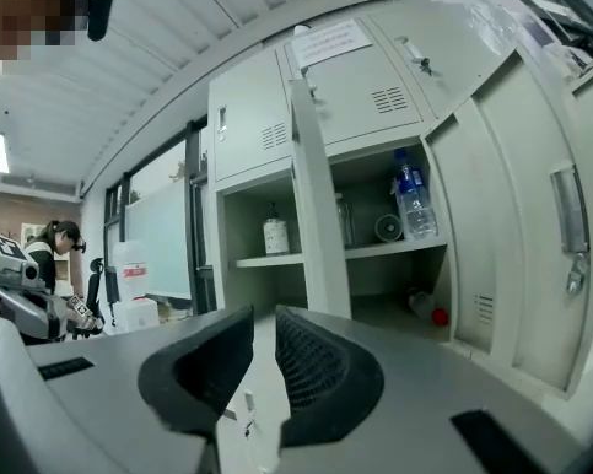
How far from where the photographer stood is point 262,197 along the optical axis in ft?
2.070

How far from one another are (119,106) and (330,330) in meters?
2.989

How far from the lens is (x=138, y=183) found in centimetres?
223.1

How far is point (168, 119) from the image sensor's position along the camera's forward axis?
1.558 m

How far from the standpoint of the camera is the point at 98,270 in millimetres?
1558

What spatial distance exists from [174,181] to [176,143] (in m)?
0.537

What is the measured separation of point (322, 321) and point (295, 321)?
0.014m

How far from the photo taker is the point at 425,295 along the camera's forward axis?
494 mm

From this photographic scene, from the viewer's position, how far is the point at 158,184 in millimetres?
1982

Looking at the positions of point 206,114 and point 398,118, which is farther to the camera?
point 206,114

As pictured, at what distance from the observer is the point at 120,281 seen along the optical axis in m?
1.121

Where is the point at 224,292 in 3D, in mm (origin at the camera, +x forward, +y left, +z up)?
(526, 215, -174)

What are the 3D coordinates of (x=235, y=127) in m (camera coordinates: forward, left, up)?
(0.503, 0.188, 0.349)

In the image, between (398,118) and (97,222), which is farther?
(97,222)

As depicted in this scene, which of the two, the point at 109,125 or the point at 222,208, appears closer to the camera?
the point at 222,208

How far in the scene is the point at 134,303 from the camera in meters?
1.149

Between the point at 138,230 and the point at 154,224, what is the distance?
51.8cm
